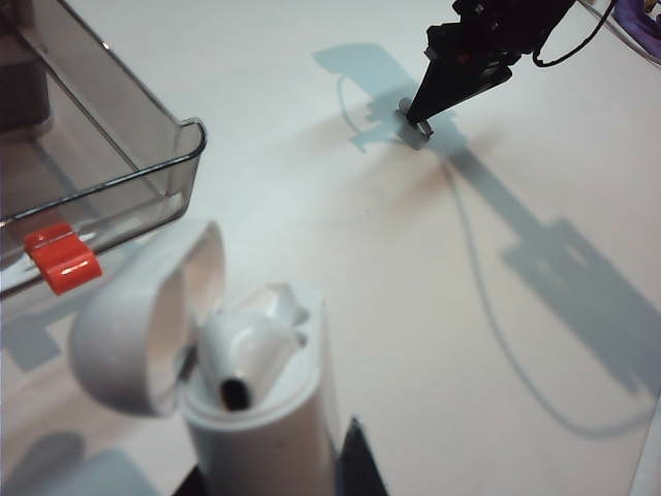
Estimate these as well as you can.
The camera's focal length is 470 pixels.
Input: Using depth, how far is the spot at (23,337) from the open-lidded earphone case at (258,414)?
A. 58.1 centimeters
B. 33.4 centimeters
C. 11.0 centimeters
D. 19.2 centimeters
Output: D
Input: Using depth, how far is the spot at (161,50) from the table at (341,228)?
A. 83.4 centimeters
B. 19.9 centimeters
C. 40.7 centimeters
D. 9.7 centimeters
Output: B
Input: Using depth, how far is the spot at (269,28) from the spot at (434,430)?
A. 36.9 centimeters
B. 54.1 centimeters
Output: A
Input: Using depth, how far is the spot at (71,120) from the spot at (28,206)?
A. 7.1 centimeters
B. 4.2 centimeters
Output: A
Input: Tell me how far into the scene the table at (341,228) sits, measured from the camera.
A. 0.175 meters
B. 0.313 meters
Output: B
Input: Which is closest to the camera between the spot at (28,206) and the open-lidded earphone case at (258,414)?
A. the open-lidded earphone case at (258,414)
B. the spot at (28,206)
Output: A
